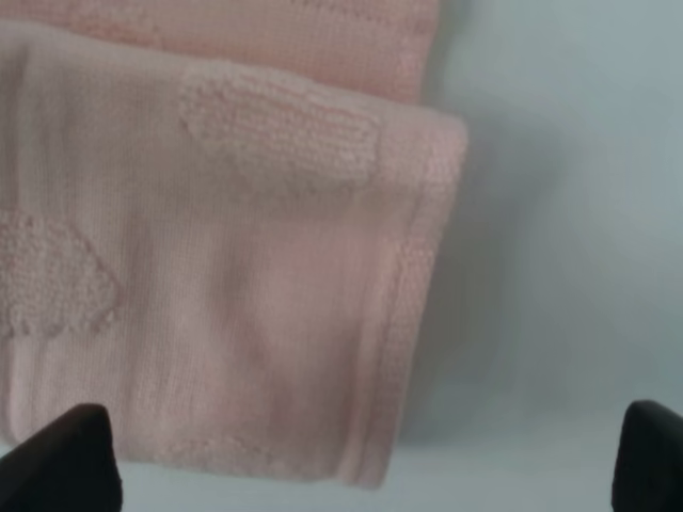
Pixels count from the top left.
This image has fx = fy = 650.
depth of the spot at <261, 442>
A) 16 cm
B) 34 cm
A
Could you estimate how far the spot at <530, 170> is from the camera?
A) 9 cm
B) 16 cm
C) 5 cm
B
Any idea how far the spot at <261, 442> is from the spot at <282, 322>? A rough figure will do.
3 cm.
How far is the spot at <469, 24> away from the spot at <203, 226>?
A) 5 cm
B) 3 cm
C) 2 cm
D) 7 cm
D
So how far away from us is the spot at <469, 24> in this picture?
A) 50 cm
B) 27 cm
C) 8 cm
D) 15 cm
D
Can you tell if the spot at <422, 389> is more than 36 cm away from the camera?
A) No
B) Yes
A
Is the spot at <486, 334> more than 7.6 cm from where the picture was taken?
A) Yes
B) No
A
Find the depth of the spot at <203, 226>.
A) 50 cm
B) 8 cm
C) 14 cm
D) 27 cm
C
